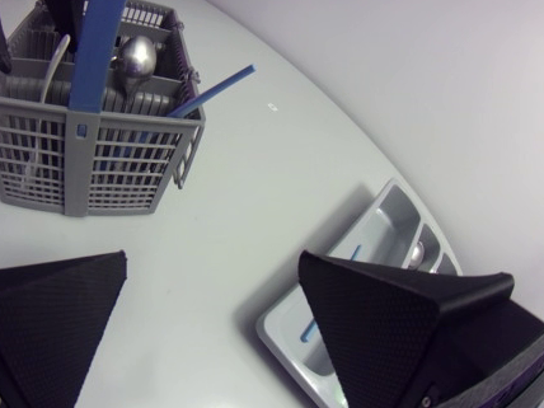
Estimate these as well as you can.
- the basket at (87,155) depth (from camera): 153mm
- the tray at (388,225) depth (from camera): 474mm
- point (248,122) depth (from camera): 421mm
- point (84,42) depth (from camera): 98mm
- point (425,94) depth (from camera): 571mm
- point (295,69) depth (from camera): 689mm
